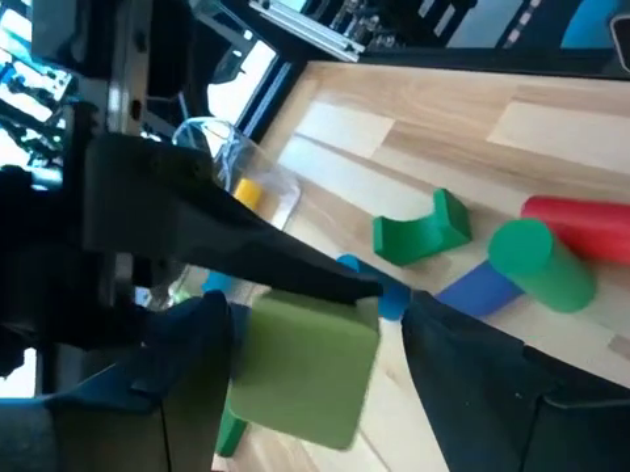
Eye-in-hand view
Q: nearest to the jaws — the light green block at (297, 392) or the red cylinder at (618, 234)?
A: It's the light green block.
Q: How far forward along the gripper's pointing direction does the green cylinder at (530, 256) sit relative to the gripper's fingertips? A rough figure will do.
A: 8 cm in the pointing direction.
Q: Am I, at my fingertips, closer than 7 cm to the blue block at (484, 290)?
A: No.
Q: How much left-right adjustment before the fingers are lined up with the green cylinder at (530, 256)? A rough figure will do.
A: Maybe 10 cm to the right.
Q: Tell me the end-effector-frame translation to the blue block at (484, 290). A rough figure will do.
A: Move 11 cm to the right, 6 cm down and 13 cm forward.
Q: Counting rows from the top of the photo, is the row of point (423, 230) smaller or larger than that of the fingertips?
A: The row number is smaller for point (423, 230).
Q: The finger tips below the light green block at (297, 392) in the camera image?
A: No.
